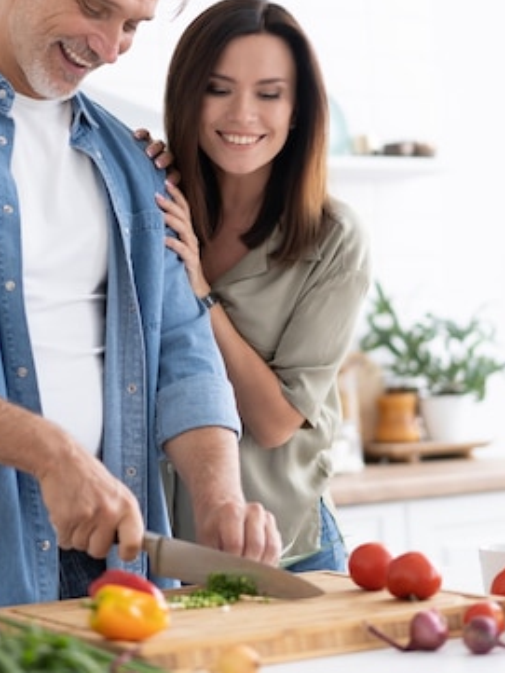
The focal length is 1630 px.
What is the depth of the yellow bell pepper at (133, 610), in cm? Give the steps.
Opposite edges: (89, 613), (169, 614)
True size ≈ 7.6 cm
Apparent size = √((169 - 89)² + (614 - 613)²) = 80 px
Distance from the camera = focal length · true size / apparent size = 1630 · 7.6 / 80 = 154.8 cm
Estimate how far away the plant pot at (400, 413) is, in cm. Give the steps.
Opposite edges: (397, 388), (397, 443)
True size ≈ 14.1 cm
Apparent size = 443 - 388 = 55 px
Distance from the camera = focal length · true size / apparent size = 1630 · 14.1 / 55 = 417.9 cm
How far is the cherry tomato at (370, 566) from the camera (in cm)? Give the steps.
Opposite edges: (370, 541), (370, 591)
True size ≈ 5.5 cm
Apparent size = 591 - 541 = 50 px
Distance from the camera = focal length · true size / apparent size = 1630 · 5.5 / 50 = 179.3 cm
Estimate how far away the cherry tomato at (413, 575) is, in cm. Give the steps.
Opposite edges: (385, 576), (441, 576)
True size ≈ 6.0 cm
Apparent size = 441 - 385 = 56 px
Distance from the camera = focal length · true size / apparent size = 1630 · 6.0 / 56 = 174.6 cm
